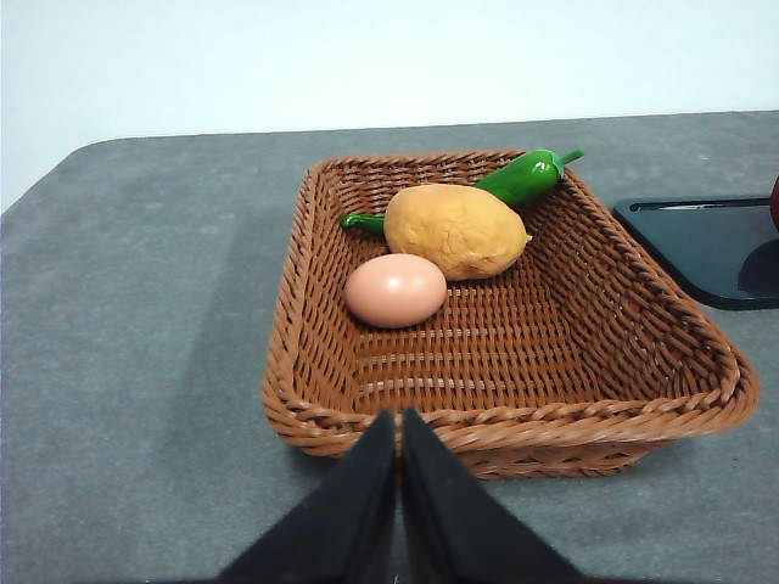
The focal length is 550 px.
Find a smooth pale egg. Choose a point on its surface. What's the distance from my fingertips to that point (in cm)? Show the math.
Where the fingertips would meet: pixel (403, 425), depth: about 12.3 cm
Smooth pale egg: pixel (396, 291), depth: about 31.2 cm
Ahead = object depth - fingertip depth = 31.2 - 12.3 = 18.9 cm
Right of the fingertips: about -0.2 cm
Down from the fingertips: about -3.0 cm
Total distance = sqrt(ahead^2 + right^2 + down^2) = sqrt(18.9^2 + (-0.2)^2 + (-3.0)^2) = 19.1 cm
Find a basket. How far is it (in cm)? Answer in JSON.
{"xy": [566, 364], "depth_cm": 30.6}
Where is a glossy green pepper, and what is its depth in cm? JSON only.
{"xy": [533, 170], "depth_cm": 38.9}
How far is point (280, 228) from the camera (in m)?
0.475
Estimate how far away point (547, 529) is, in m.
0.233
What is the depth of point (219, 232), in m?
0.469
